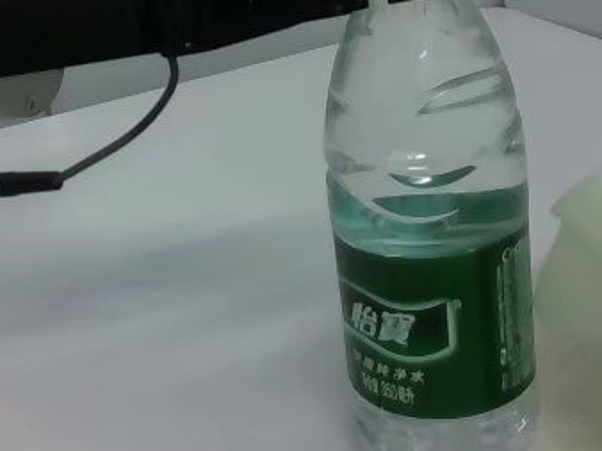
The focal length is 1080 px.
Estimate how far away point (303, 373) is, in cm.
40.8
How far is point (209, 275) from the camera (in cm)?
49.4
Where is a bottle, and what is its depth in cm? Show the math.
Location: (426, 161)
Endpoints: (335, 244), (527, 231)
Apparent span = √((527 - 335)² + (244 - 231)²) = 192 px
Physical span ≈ 5.6 cm
Depth = focal length × physical span / apparent span = 1080 × 5.6 / 192 = 31.5 cm
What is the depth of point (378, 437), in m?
0.341
